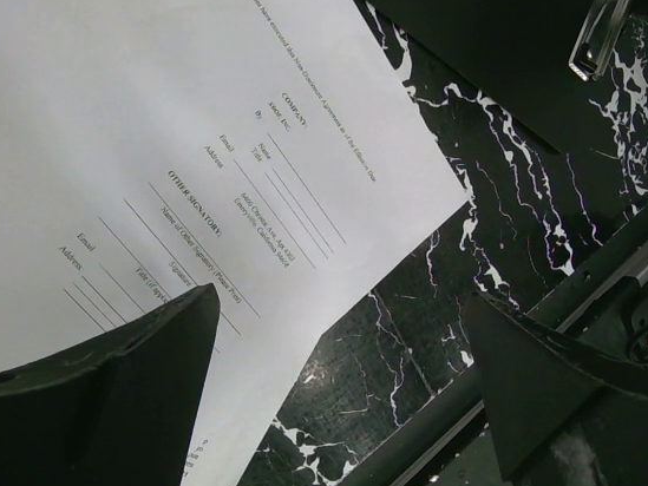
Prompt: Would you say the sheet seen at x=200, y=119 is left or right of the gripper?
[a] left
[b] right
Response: a

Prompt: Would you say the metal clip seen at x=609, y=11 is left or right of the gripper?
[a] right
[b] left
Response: a

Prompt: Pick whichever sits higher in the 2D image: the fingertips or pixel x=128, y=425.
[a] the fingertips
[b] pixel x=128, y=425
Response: a

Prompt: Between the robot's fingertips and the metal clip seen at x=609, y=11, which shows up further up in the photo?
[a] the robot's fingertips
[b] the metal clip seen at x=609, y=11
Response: b

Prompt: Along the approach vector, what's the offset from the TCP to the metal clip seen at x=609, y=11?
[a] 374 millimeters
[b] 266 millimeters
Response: b

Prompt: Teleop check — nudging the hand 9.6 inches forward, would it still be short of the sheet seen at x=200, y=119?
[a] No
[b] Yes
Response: a

